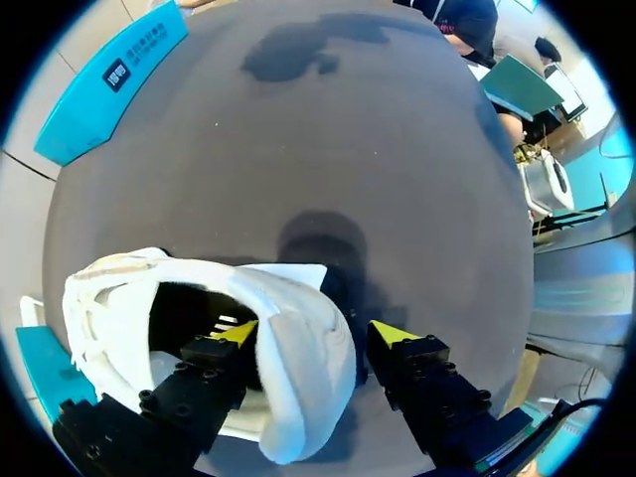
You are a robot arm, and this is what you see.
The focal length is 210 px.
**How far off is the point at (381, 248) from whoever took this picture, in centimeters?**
Roughly 16.4 cm

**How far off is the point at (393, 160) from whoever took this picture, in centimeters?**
Roughly 17.6 cm

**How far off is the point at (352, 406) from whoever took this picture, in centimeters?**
Roughly 14.2 cm

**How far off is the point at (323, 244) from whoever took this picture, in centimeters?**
Roughly 16.3 cm

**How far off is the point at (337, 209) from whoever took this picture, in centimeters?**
Roughly 16.8 cm

